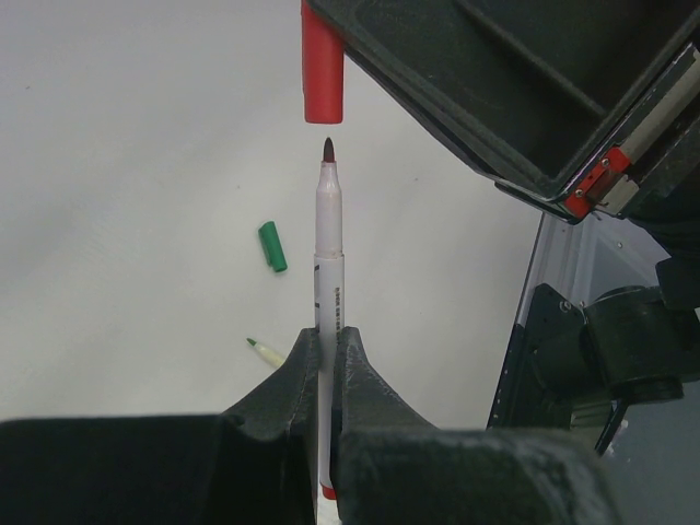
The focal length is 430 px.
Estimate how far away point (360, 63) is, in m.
0.115
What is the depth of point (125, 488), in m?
0.031
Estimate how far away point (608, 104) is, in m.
0.106
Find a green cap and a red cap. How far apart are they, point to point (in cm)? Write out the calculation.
Green cap: pixel (268, 230), depth ≈ 34.3 cm
Red cap: pixel (322, 46), depth ≈ 10.8 cm
Offset across the image ≈ 6.7 cm
Depth offset = 34.3 − 10.8 = 23.5 cm
Total distance = √(offset across the image² + depth offset²) = √(6.7² + 23.5²) = 24.4 cm
